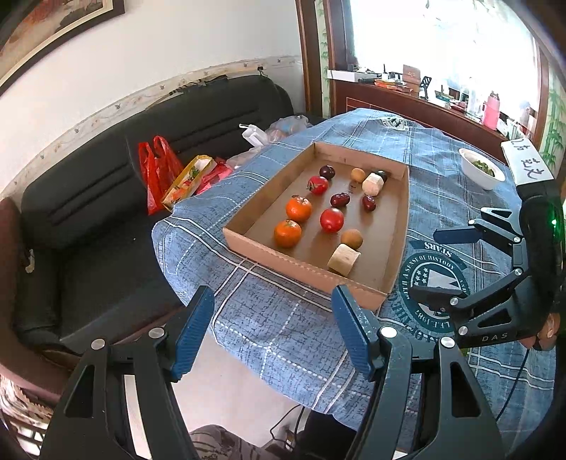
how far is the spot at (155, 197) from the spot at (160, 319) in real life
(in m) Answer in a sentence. The distance of the spot at (160, 319) from the spot at (155, 197) is about 0.55m.
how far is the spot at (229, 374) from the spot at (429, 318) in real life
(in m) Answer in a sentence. The distance of the spot at (429, 318) from the spot at (229, 374) is about 0.81m.
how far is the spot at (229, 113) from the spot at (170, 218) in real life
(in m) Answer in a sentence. The distance of the spot at (170, 218) from the spot at (229, 113) is about 1.00m.
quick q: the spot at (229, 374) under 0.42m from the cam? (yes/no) No
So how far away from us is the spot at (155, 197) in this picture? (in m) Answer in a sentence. The estimated depth of the spot at (155, 197) from the camera is 0.92m.
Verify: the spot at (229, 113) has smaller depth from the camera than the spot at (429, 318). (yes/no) No
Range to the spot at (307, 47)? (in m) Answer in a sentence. From the viewpoint of this photo, the spot at (307, 47) is 1.09m away.
